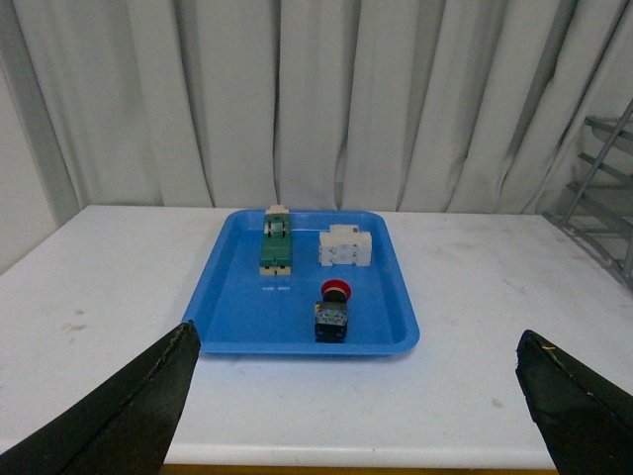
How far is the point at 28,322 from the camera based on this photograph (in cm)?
47.6

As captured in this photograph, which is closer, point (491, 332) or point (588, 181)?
point (491, 332)

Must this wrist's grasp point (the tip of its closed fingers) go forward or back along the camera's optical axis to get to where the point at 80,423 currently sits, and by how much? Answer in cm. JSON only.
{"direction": "back", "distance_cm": 3.6}

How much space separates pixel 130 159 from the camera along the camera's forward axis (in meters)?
0.690

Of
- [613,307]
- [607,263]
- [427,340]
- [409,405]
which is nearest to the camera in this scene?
[409,405]

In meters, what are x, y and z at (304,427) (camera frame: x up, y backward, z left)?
(-0.170, -0.363, 0.011)

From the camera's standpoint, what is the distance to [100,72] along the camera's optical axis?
0.602 meters

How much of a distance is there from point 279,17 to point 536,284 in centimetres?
53.2

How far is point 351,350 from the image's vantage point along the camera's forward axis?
40.6 cm

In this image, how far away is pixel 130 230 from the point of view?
671mm

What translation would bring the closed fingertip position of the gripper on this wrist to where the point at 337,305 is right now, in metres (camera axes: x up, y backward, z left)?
(-0.051, -0.360, -0.016)

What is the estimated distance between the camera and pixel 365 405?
15.16 inches

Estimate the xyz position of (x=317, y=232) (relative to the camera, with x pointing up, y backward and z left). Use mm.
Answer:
(19, -673, -3)

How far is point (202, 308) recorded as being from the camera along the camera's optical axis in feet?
1.525

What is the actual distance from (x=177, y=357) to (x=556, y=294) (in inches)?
23.03

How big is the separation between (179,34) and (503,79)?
19.20 inches

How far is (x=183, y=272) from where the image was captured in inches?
22.46

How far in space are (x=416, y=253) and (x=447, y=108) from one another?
23.9 cm

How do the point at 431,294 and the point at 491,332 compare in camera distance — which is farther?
the point at 431,294

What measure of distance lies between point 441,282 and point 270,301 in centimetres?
24.4

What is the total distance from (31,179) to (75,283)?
0.215 m

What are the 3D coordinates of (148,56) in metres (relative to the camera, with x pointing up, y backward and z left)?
(0.277, -0.582, 0.248)

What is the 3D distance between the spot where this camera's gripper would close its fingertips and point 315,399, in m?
0.318

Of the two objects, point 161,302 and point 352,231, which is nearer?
point 161,302

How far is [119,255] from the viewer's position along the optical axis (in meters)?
0.605

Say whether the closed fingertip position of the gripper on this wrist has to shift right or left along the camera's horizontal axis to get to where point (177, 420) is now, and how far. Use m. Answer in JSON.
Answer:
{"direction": "left", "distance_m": 0.041}

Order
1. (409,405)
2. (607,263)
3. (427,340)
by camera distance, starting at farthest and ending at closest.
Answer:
1. (607,263)
2. (427,340)
3. (409,405)
